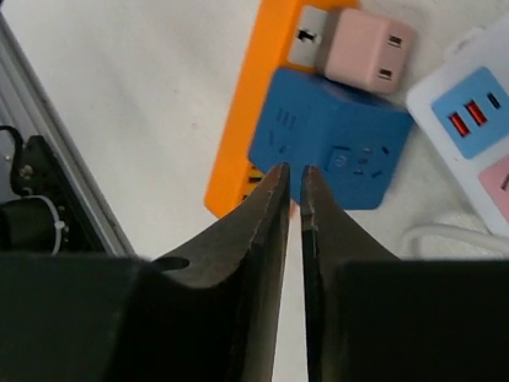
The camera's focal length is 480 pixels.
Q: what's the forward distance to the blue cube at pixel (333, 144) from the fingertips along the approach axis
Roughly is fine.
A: roughly 0.06 m
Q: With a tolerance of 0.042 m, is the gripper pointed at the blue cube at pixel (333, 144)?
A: no
